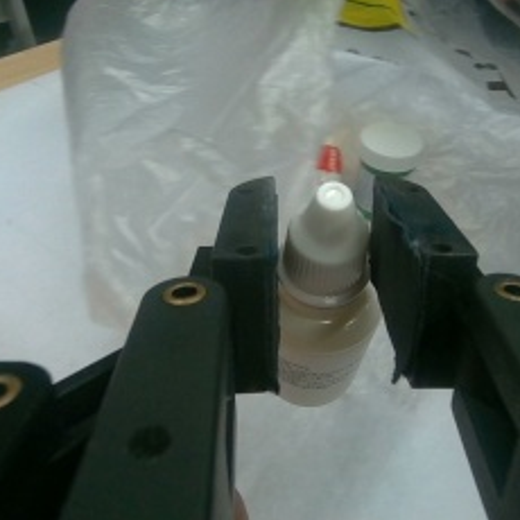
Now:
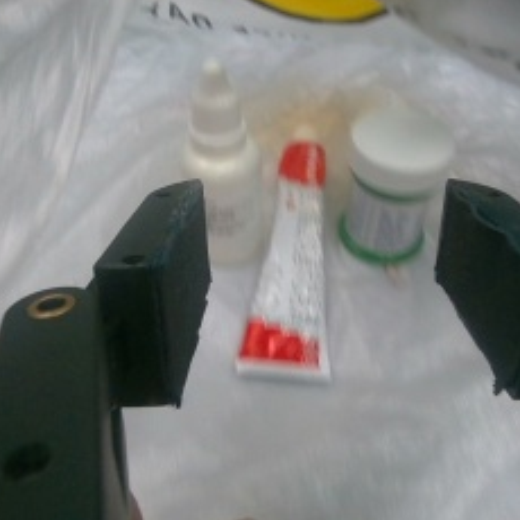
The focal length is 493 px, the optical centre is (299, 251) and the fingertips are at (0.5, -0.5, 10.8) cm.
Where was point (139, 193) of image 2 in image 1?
[223, 190]
